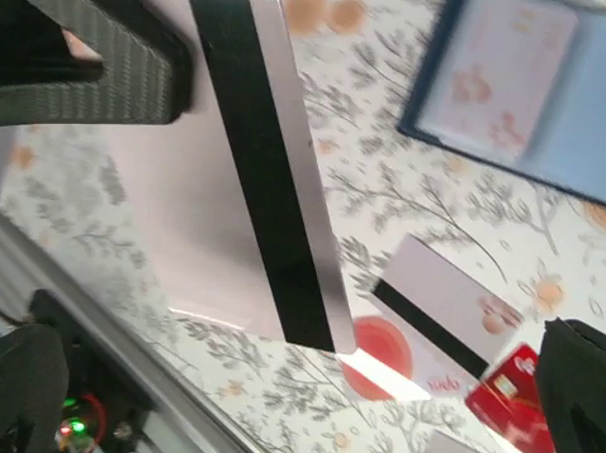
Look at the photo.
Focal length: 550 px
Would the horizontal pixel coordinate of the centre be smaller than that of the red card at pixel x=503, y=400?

yes

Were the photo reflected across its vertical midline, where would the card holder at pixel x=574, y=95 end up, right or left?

left

